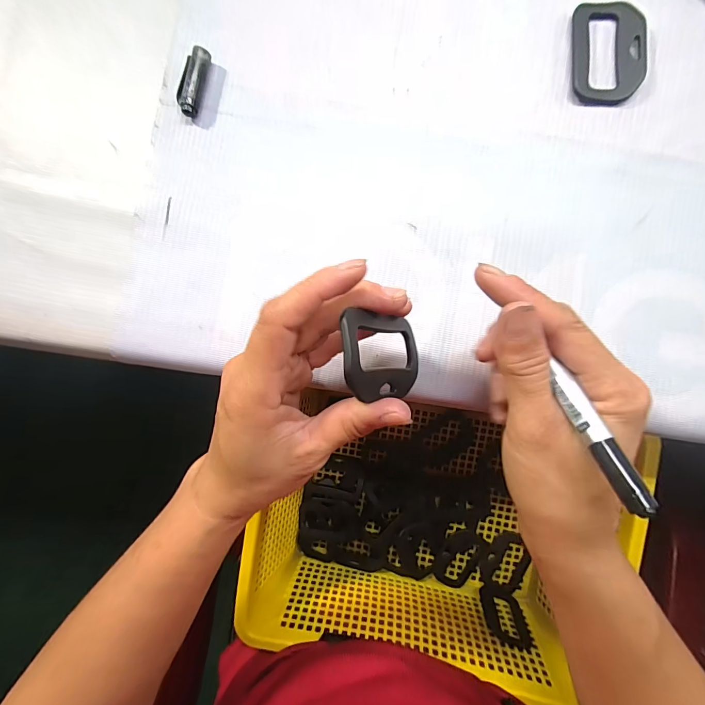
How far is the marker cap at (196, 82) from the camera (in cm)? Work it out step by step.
Opposite edges: (202, 46), (184, 115)
Actual size ~ 4.4 cm
Size in pixels = sqrt((202 - 184)**2 + (115 - 46)**2) = 71 px
Focal length ~ 380 px
Distance from the camera = focal length * actual size / size in pixels = 380 * 4.4 / 71 = 23.5 cm
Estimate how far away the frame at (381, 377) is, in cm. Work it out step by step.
Opposite edges: (369, 310), (369, 403)
Actual size ~ 4.4 cm
Size in pixels = 403 - 310 = 93 px
Distance from the camera = focal length * actual size / size in pixels = 380 * 4.4 / 93 = 18.0 cm
